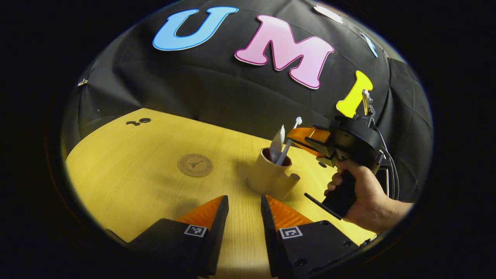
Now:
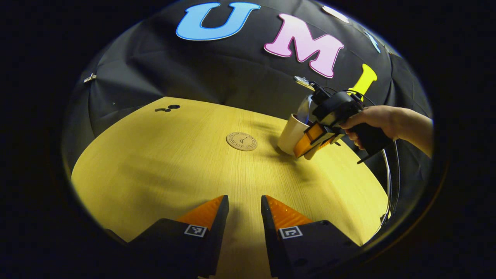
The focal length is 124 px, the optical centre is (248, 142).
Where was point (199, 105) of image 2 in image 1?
[171, 119]
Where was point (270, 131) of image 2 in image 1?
[237, 152]
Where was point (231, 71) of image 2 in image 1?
[202, 84]
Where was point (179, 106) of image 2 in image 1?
[150, 120]
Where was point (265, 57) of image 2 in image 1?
[236, 66]
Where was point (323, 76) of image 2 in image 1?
[306, 86]
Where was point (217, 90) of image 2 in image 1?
[189, 105]
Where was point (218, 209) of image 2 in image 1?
on the gripper
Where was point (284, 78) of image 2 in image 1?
[258, 90]
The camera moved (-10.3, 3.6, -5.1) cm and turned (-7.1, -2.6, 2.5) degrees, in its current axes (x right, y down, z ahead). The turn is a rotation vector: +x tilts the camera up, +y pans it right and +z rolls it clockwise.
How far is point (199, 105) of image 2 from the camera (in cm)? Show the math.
Match in image 1: (171, 119)
Lens distortion: too large to triangulate
Depth by eye ≈ 50.9 cm
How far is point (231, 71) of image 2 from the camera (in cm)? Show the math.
Match in image 1: (202, 84)
Lens distortion: too large to triangulate
Depth by eye ≈ 43.0 cm
